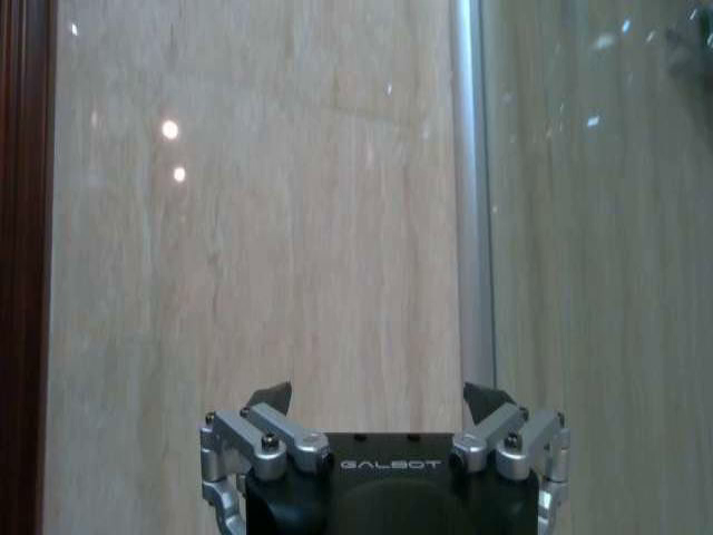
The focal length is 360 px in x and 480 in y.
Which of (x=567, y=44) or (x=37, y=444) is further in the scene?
(x=567, y=44)

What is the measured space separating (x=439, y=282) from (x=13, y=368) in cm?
48.8

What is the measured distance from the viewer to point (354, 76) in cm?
50.9

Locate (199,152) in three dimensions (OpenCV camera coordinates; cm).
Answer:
(-18.6, -10.6, 41.6)

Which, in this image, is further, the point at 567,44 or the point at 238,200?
the point at 567,44

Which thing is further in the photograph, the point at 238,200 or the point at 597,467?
the point at 597,467

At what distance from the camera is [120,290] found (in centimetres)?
37.4

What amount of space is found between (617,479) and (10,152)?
0.97m

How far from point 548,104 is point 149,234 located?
2.249 feet

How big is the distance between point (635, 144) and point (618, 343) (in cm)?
34.8

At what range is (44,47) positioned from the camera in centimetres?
34.4

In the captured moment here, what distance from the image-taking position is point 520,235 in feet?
2.03

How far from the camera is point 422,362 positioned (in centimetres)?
52.3

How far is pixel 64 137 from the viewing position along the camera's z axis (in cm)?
36.2

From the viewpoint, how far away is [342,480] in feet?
0.38

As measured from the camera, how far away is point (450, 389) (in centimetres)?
54.0

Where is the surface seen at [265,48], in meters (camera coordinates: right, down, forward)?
(-0.121, -0.216, 0.457)

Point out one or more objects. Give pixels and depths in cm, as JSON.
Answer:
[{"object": "metal post", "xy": [471, 190], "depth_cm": 55.0}]
